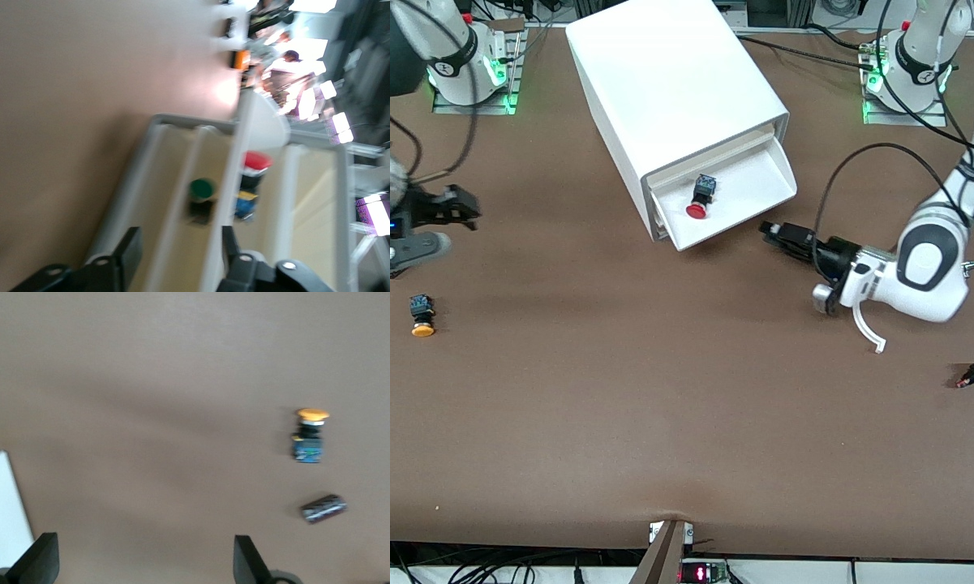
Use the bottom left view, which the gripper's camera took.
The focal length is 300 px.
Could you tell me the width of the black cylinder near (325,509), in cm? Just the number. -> 3.2
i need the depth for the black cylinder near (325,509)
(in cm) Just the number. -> 48.5
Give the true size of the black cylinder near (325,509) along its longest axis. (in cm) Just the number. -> 7.1
